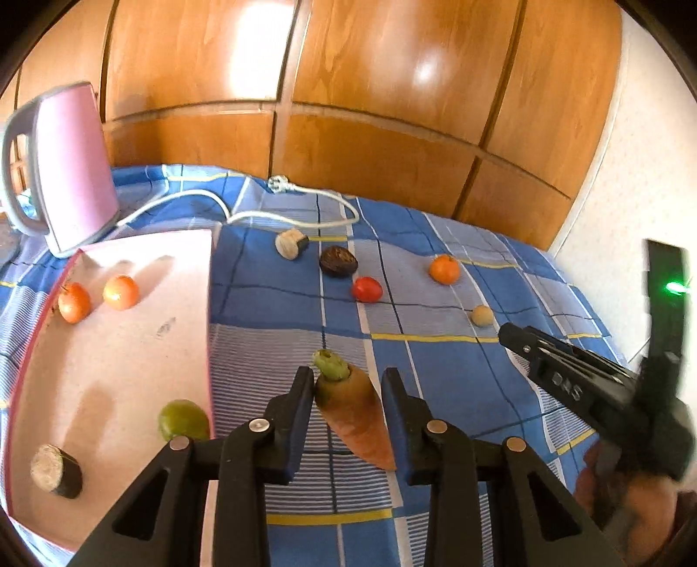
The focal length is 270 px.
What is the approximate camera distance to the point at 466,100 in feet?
1.15

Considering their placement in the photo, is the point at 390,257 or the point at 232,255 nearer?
the point at 232,255

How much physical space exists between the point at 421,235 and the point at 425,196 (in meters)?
0.15

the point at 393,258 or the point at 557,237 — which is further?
the point at 557,237

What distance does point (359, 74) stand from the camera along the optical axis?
0.32 meters

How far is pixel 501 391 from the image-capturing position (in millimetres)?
221

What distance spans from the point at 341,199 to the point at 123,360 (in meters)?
0.38

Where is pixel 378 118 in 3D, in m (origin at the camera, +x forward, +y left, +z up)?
(0.382, -0.057, 0.321)

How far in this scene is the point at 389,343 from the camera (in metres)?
0.24

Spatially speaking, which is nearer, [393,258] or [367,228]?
[393,258]

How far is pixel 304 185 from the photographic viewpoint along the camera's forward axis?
456mm

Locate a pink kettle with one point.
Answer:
(74,170)

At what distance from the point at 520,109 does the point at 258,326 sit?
615 mm

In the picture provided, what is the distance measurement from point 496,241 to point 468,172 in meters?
0.16

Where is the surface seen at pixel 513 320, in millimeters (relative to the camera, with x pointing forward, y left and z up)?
(310, -225, -22)

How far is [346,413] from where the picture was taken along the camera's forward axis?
0.11 metres

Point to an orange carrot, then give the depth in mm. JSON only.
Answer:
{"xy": [355, 415], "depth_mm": 110}

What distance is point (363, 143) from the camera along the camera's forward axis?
413mm

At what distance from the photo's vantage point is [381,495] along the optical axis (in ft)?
0.46

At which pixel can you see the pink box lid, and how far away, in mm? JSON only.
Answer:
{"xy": [122, 349], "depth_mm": 164}
